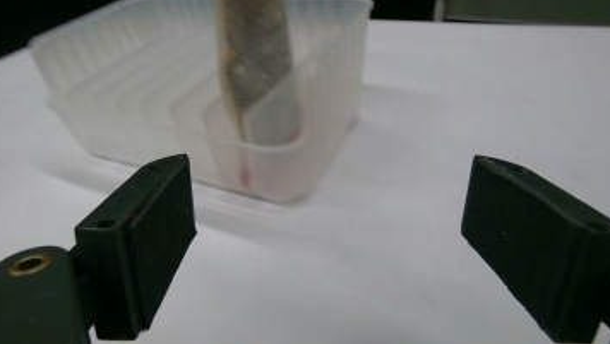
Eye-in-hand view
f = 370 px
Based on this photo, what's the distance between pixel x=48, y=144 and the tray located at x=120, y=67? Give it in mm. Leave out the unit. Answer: 113
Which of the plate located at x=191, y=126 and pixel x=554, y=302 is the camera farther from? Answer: No plate in view
